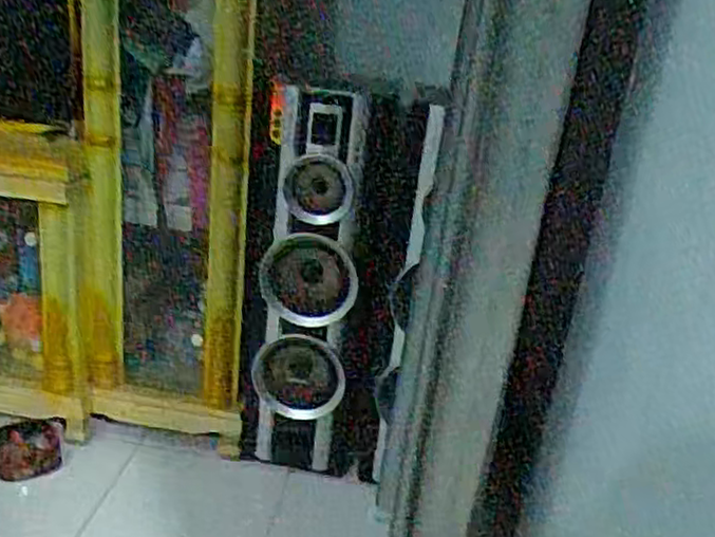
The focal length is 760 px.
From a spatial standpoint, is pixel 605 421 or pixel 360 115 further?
pixel 360 115

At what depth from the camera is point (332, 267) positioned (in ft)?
5.406

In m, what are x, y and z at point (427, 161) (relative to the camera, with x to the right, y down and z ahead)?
(0.128, -0.197, 1.393)

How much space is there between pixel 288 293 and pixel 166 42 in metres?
0.599

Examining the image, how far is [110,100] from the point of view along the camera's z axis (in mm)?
1554

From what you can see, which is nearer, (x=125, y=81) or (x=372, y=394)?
(x=125, y=81)

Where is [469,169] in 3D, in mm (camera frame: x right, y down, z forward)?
(196, -173, 1334)

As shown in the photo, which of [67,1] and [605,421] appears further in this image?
[67,1]

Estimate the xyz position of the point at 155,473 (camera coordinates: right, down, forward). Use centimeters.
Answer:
(-47.6, 48.2, 177.1)

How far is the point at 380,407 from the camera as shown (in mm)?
1732

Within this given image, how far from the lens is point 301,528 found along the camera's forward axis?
1.663m

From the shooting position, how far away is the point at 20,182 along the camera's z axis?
162.1 centimetres

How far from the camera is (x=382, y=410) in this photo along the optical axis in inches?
68.11

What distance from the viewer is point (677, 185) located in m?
0.880

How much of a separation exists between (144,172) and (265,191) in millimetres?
289

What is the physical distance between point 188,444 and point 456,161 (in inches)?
39.47

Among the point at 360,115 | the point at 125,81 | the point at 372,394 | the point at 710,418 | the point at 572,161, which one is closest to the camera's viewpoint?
the point at 572,161

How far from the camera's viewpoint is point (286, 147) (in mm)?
1522

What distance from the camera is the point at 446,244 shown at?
58.05 inches

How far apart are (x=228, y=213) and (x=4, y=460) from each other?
77.1 centimetres

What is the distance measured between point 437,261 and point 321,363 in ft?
1.315

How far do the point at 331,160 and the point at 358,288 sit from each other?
30.0cm

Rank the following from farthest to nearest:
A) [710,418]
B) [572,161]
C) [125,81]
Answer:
[125,81] → [710,418] → [572,161]
